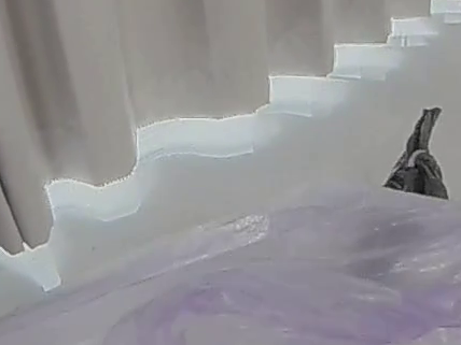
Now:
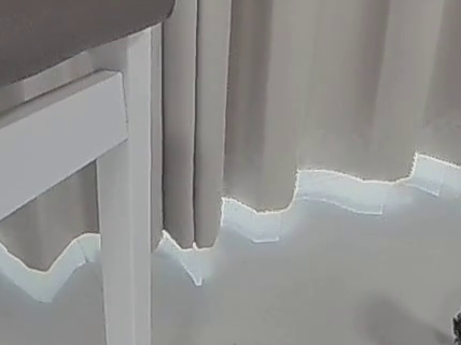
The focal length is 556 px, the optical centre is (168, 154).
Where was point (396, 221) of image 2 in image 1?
[268, 155]
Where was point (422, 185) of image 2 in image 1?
[288, 108]
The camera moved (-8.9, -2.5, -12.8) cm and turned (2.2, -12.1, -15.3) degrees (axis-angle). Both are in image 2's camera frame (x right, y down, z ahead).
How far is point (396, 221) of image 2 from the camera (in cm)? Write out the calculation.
Match in image 1: (268, 155)
Lens distortion: too large to triangulate
Estimated depth ≈ 88.8 cm
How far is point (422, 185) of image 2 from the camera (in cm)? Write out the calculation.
Match in image 1: (288, 108)
Lens distortion: too large to triangulate
Estimated depth ≈ 101.0 cm
